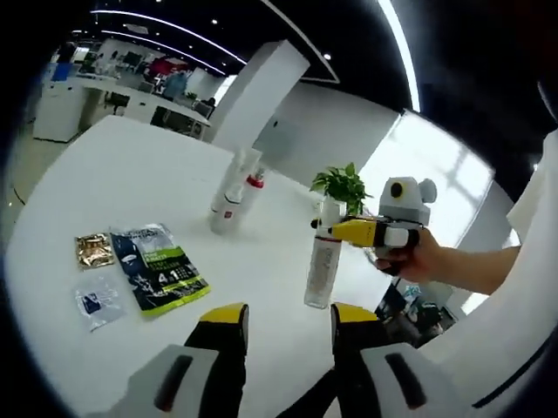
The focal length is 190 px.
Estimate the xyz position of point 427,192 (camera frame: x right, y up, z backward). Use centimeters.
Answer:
(21.0, 4.2, -21.4)

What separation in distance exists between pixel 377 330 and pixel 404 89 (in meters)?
3.198

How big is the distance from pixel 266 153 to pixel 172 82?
8.420 ft

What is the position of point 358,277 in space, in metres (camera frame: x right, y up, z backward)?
(0.275, -0.219, -0.644)

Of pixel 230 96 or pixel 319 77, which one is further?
pixel 319 77

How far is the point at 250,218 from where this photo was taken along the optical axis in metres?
0.527

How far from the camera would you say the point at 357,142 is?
2.545 meters

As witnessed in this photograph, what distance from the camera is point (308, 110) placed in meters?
3.068

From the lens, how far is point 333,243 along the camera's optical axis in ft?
0.624

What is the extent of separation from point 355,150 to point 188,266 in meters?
2.856

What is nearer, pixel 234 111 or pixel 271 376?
pixel 271 376

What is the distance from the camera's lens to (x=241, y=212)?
405mm

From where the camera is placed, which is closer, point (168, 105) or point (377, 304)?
point (377, 304)

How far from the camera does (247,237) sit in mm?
431

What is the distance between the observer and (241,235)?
16.57 inches

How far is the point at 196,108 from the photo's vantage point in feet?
9.239

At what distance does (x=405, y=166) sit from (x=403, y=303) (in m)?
1.907

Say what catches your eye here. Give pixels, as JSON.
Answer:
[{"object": "white table", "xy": [105, 174]}]
